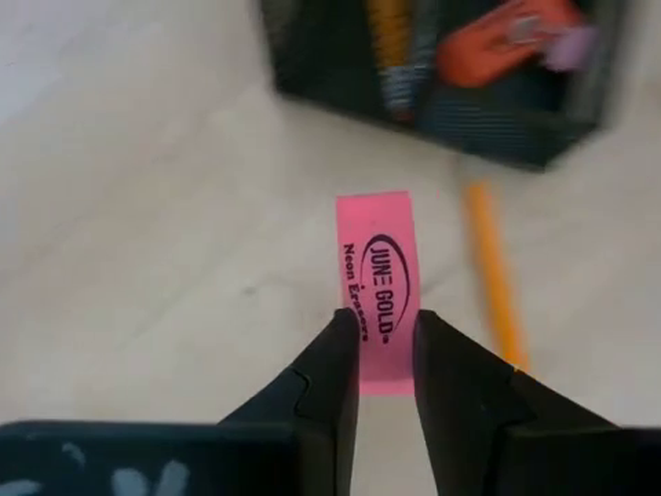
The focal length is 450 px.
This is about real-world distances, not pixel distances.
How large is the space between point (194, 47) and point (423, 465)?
176 mm

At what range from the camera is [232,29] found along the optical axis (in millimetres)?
175

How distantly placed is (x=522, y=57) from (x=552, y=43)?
0.040 feet

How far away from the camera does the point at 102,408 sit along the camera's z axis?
153 mm

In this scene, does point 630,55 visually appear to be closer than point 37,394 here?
No

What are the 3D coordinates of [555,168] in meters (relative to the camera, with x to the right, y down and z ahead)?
(0.085, -0.030, 0.167)

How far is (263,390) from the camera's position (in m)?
0.067

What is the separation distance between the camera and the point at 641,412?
6.05 inches

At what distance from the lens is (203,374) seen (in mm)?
155

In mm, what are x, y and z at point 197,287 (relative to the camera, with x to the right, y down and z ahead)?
(-48, 14, 160)

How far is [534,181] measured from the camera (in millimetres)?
166

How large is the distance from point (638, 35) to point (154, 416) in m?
0.233

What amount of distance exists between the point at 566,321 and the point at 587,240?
3.1 centimetres

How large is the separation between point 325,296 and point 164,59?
0.365ft

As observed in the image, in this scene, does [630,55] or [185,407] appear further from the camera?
[630,55]

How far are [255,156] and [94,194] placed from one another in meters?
0.061

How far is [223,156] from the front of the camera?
16.7 centimetres

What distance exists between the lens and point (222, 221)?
163mm

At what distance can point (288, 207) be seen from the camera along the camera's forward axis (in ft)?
0.539

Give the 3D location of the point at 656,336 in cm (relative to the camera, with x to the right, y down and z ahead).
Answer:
(11.7, 3.2, 15.8)
